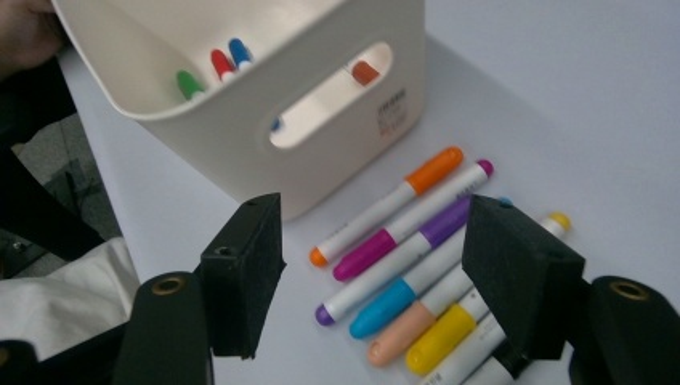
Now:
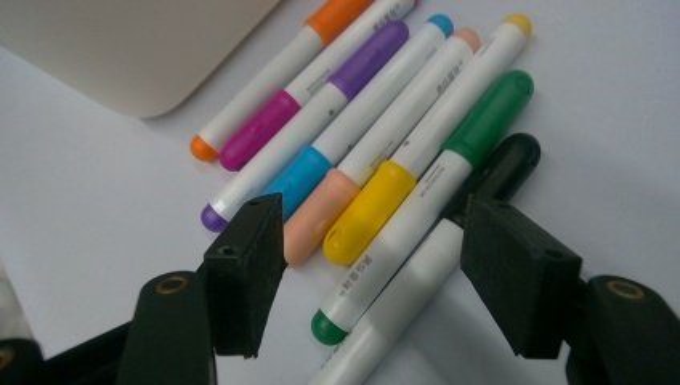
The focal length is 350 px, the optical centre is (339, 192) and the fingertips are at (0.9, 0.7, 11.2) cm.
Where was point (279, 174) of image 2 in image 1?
[376, 293]
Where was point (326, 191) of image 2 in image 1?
[410, 316]
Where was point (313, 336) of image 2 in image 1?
out of view
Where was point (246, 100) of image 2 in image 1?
[356, 229]
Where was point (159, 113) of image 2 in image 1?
[287, 217]
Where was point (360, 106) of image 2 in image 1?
[440, 256]
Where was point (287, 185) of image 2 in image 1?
[382, 304]
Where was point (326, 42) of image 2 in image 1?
[418, 195]
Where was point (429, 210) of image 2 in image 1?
[484, 350]
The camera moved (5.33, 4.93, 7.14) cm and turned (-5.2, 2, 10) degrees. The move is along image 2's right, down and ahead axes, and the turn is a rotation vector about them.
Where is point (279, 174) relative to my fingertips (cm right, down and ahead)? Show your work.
Same point in image 1: (376, 293)
Lens distortion: small
With the camera's turn undone = (376, 293) rotated by (5.2, -2, -10) degrees = (377, 253)
Parallax in x = 377 - 279 = 98 px
Pixels from centre = 377 - 339 = 38 px
Depth = (focal length * move right - pixels from centre * move ahead) / parallax = (350 * 5.33 - 38 * 7.14) / 98 = (1865.5 - 271.32) / 98 = 1594.18 / 98 = 16.3 cm
Right of the camera = (x - centre x) * depth / focal length = (279 - 339) * 16.3 / 350 = -2.8 cm
Down from the camera = (y - centre y) * depth / focal length = (174 - 192) * 16.3 / 350 = -0.8 cm
Offset = (right, down, depth) - fingertips = (-2.8, -0.8, 16.3) - (0.9, 0.7, 11.2) = (-3.7, -1.5, 5.1) cm
Between the fingers? no
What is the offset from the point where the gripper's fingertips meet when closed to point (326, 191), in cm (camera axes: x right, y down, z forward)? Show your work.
Same point in image 1: (410, 316)
Lens distortion: small
With the camera's turn undone = (410, 316) rotated by (5.2, -2, -10) degrees = (413, 268)
Parallax in x = 413 - 326 = 87 px
Pixels from centre = 413 - 339 = 74 px
Depth = (focal length * move right - pixels from centre * move ahead) / parallax = (350 * 5.33 - 74 * 7.14) / 87 = (1865.5 - 528.36) / 87 = 1337.14 / 87 = 15.4 cm
Right of the camera = (x - centre x) * depth / focal length = (326 - 339) * 15.4 / 350 = -0.6 cm
Down from the camera = (y - centre y) * depth / focal length = (191 - 192) * 15.4 / 350 = 0.0 cm
Offset = (right, down, depth) - fingertips = (-0.6, 0.0, 15.4) - (0.9, 0.7, 11.2) = (-1.5, -0.7, 4.2) cm
Between the fingers? no
